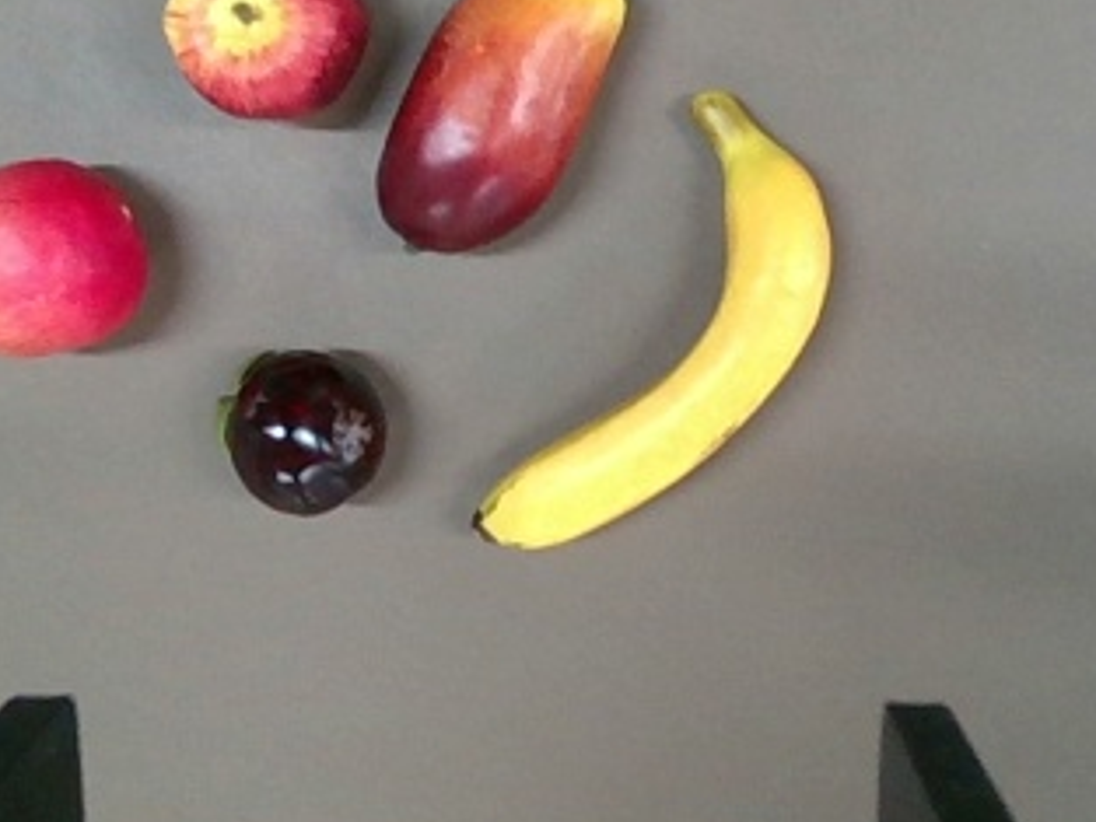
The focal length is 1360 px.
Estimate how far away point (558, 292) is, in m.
0.536
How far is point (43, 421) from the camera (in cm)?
55.5
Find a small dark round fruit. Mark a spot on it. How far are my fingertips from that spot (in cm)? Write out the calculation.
Where the fingertips would meet: pixel (479, 772), depth: about 16.4 cm
Small dark round fruit: pixel (299, 421), depth: about 49.4 cm
Forward = object depth - fingertip depth = 49.4 - 16.4 = 33.0 cm
Right of the fingertips: about -8.6 cm
Down from the fingertips: about -0.3 cm
Straight-line distance = sqrt(forward^2 + right^2 + down^2) = sqrt(33.0^2 + (-8.6)^2 + (-0.3)^2) = 34.1 cm
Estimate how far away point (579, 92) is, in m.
0.490
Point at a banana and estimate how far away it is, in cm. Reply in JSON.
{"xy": [635, 452], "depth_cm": 50.2}
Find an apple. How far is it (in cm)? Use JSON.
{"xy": [260, 15], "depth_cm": 47.4}
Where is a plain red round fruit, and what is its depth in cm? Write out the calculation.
Location: (36, 253)
Edge pixels: (33, 162), (33, 355)
Apparent size = 355 - 162 = 193 px
Actual size: about 7.1 cm
Depth = focal length * actual size / apparent size = 1360 * 7.1 / 193 = 50.0 cm
